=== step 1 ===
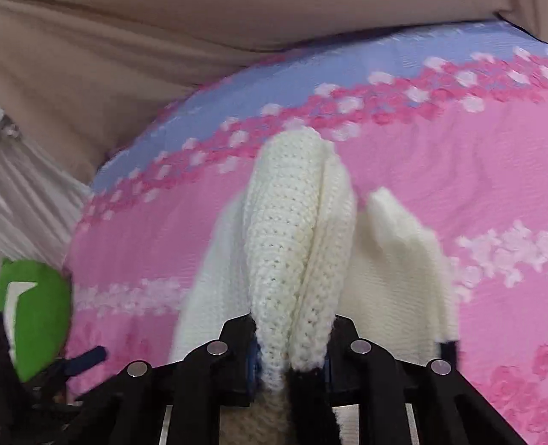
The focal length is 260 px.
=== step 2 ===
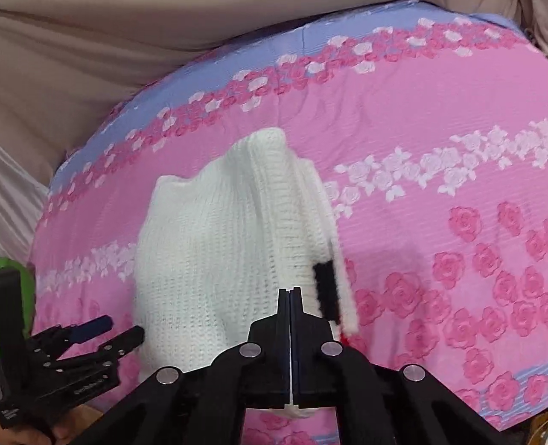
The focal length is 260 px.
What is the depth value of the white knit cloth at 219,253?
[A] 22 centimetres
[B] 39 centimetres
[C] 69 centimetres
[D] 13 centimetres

A

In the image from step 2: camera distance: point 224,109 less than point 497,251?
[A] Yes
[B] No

B

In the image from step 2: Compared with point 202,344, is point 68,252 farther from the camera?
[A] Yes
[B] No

A

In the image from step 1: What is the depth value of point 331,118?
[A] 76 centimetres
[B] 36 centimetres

B

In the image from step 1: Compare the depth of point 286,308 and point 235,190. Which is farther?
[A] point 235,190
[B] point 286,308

A

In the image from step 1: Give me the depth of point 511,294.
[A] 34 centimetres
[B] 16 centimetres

B

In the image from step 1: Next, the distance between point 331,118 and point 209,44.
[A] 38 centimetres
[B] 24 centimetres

A

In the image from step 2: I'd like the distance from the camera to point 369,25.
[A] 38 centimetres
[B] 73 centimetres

A

